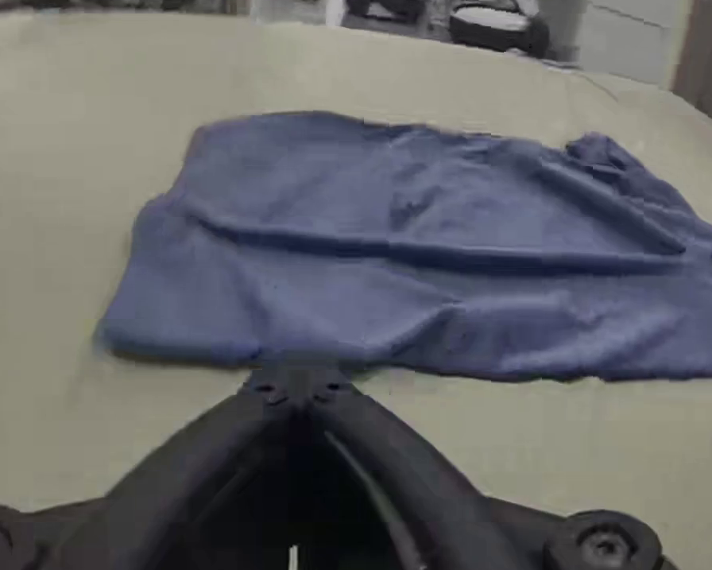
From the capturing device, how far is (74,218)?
305 mm

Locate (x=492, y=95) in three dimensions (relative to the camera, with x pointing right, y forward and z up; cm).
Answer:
(23.6, 68.8, 30.2)

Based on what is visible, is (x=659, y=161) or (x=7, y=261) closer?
(x=7, y=261)

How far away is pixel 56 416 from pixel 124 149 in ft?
0.954

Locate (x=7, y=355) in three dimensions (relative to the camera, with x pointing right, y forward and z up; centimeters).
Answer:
(-19.7, 21.2, -5.4)

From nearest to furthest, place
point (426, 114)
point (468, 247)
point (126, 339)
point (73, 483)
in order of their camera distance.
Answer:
point (73, 483), point (126, 339), point (468, 247), point (426, 114)

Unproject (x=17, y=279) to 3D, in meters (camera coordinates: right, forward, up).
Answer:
(-0.226, 0.252, -0.009)

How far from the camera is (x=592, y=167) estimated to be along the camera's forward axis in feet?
1.620

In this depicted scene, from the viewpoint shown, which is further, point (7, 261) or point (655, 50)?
point (655, 50)

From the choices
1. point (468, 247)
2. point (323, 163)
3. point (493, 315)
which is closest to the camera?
point (493, 315)

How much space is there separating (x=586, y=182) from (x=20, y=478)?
532 mm

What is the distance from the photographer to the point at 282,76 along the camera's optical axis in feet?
1.952

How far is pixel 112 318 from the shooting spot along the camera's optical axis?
0.243m

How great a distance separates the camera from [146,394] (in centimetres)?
22.3

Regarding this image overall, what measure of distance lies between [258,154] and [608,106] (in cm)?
76.3

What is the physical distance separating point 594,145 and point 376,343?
0.435m

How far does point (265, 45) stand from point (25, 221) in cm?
57.3

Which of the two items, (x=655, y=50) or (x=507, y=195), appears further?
(x=655, y=50)

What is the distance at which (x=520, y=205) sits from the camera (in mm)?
422

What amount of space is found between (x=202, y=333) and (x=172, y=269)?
0.059 metres

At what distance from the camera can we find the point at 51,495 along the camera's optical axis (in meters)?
0.170

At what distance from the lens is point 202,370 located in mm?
243

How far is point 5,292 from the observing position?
240 millimetres
